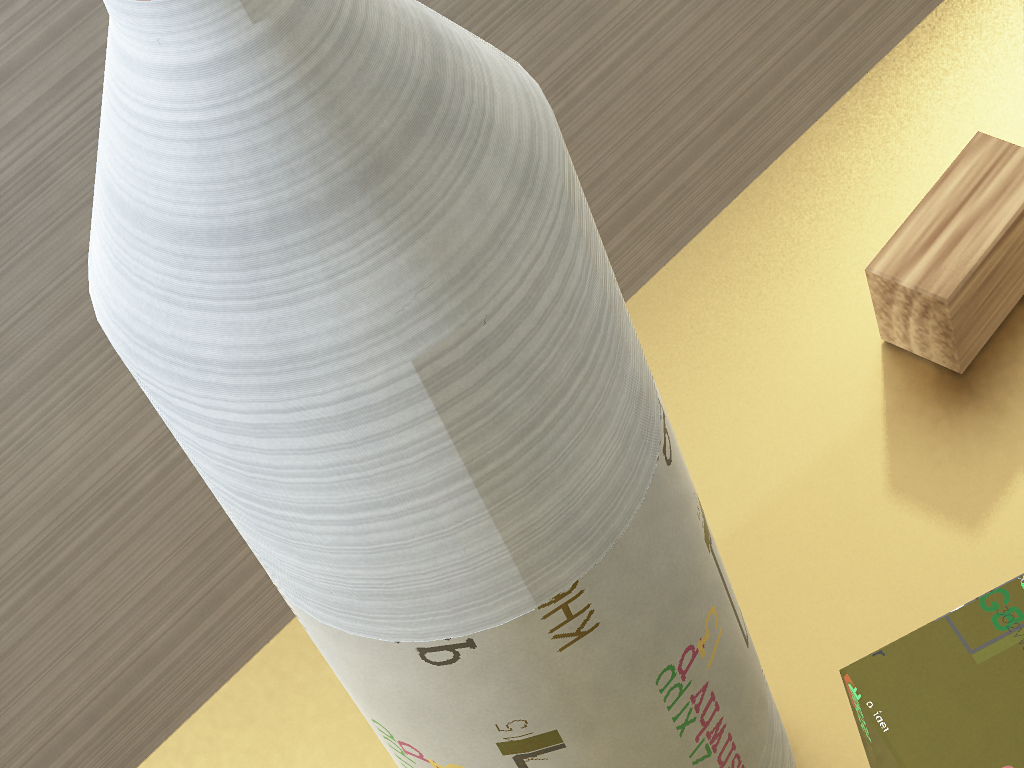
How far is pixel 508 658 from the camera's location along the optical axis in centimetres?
41.5

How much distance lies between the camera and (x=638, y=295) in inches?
25.76

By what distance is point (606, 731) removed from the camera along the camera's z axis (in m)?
0.444

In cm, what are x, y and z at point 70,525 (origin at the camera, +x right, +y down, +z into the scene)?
(-18.2, 5.8, 87.9)

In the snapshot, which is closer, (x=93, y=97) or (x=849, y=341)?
(x=849, y=341)

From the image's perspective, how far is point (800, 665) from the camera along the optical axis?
0.561 m

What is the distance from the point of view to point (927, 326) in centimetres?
59.4

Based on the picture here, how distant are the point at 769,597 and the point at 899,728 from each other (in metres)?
0.199

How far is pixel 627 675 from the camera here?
1.430ft

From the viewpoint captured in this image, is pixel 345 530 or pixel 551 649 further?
pixel 551 649

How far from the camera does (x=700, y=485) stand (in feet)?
1.984

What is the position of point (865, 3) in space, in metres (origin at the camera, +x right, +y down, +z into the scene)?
(0.180, -0.193, 1.087)

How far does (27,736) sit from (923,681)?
61.6cm

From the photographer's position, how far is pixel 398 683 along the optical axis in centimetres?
42.6

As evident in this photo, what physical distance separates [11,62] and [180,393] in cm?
43.0

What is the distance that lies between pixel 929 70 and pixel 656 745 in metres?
0.300

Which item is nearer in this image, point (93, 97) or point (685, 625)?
point (685, 625)

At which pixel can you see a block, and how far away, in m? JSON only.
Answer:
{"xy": [955, 258], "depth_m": 0.586}
